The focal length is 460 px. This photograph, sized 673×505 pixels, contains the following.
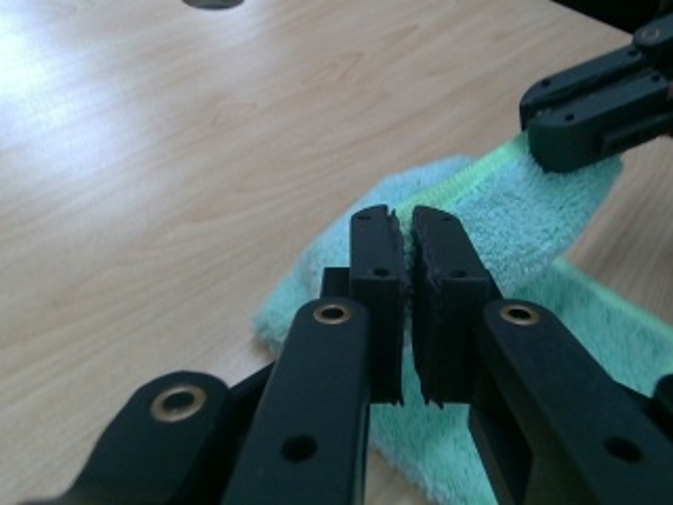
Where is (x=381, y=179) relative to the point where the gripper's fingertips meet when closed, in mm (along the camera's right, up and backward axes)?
(12, 34, -137)

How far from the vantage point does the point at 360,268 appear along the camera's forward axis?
0.087m

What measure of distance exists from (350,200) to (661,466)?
0.660 feet

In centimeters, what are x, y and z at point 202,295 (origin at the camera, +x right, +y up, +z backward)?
(-5.6, -1.8, -19.7)

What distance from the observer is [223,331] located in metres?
0.187

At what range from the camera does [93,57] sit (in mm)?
302

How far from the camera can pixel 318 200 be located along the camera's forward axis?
235 mm

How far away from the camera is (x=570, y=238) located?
134 millimetres

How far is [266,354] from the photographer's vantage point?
18.2 centimetres

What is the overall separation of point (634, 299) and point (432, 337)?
178 mm

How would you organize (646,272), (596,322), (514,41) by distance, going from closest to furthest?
(596,322)
(646,272)
(514,41)

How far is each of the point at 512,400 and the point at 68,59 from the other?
337 mm

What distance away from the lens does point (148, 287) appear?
19.8 cm

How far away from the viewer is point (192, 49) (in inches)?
12.46

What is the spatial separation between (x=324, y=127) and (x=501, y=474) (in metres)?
0.236

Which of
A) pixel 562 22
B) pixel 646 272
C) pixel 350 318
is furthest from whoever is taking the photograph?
pixel 562 22

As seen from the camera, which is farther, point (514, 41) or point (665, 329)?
point (514, 41)

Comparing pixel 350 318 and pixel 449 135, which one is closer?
pixel 350 318

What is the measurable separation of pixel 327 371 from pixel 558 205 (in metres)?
0.105

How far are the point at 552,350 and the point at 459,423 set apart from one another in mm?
115

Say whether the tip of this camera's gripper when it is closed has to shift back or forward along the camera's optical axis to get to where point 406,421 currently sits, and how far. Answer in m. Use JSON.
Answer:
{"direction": "forward", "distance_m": 0.057}

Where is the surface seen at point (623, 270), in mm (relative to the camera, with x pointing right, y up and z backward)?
(144, -9, -218)

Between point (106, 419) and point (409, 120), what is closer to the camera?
point (106, 419)

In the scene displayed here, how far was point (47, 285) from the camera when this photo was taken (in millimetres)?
196

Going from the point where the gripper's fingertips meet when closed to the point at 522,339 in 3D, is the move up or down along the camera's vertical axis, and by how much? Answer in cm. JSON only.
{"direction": "down", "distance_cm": 1.7}

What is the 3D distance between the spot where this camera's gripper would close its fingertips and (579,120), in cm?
7.3

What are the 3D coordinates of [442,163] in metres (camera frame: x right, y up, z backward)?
(0.058, 0.048, -0.243)
